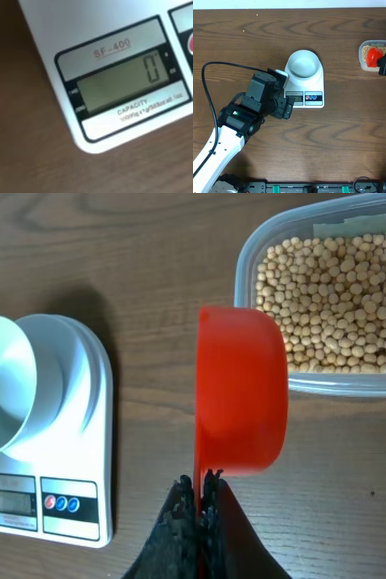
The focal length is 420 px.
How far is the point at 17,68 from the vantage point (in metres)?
0.257

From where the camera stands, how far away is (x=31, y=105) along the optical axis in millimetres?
254

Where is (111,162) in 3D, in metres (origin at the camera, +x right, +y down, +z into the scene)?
(0.010, 0.039, 0.252)

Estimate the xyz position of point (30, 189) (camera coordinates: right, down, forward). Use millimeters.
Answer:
(-38, 54, 248)

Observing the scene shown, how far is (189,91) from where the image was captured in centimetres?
24.5

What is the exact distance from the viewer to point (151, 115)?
0.795 ft

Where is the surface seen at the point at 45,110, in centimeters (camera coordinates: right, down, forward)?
(-3.0, 0.8, 25.5)

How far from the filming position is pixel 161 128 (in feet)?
0.841

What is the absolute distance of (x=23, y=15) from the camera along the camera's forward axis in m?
0.261

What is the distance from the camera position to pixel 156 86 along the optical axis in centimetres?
24.3

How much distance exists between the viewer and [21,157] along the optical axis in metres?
0.250

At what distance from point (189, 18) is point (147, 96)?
0.054 m

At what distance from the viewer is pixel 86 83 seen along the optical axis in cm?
23.9
